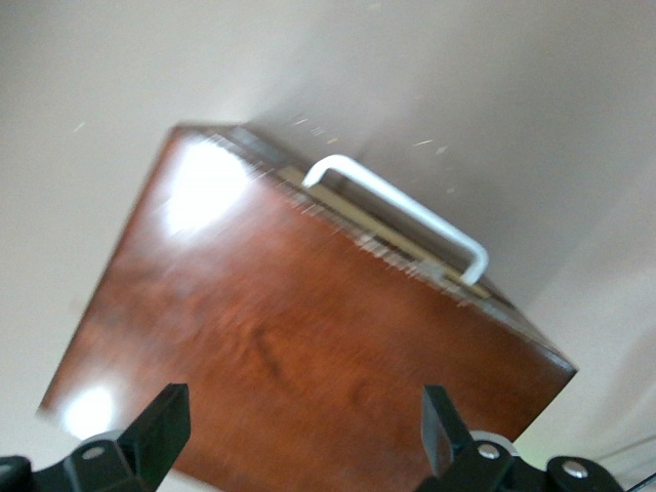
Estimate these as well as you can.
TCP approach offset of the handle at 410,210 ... 158 mm
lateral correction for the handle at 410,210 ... right
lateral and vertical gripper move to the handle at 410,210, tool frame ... 73 mm right / 80 mm up
